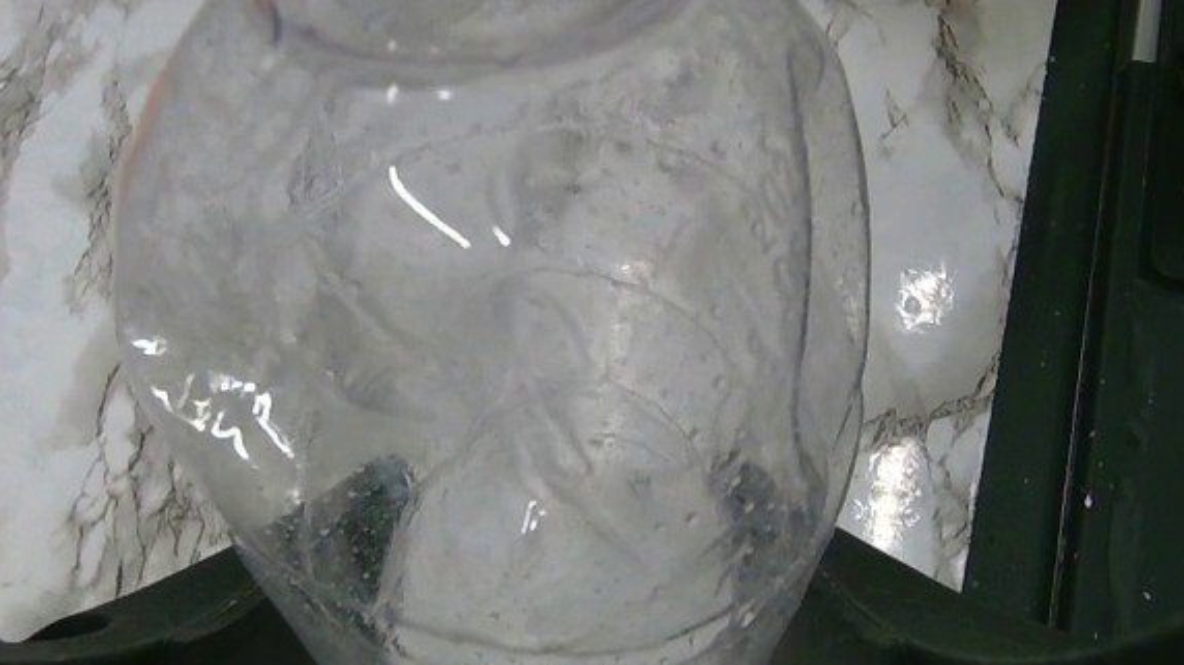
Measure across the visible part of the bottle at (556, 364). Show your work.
True size ≈ 30.3 cm
Opposite edges: (125, 364), (862, 364)
Size in the image = 862 - 125 = 737 px
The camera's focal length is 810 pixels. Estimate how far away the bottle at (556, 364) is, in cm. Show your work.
Depth = focal length × true size / size in the image = 810 × 30.3 / 737 = 33.3 cm
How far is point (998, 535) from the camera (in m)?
0.299
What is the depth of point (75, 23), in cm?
40.2
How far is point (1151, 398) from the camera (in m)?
0.311
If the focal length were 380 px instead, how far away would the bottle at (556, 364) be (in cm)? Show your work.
Depth = focal length × true size / size in the image = 380 × 30.3 / 737 = 15.6 cm
